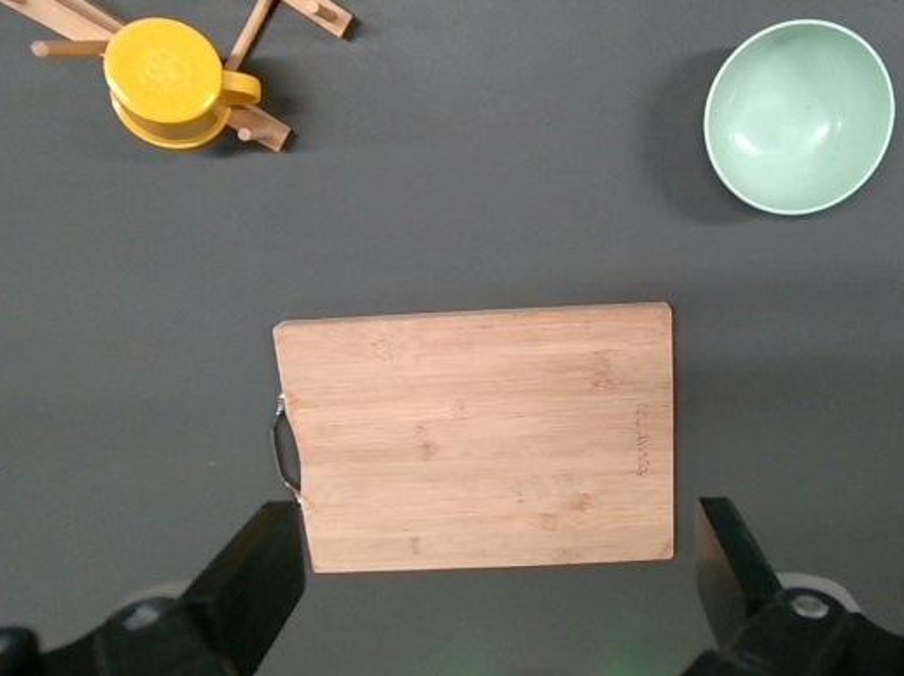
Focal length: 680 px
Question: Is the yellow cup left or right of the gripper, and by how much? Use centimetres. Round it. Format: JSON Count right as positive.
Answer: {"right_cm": -22}

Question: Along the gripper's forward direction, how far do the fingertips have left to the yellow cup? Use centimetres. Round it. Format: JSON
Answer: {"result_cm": 28}

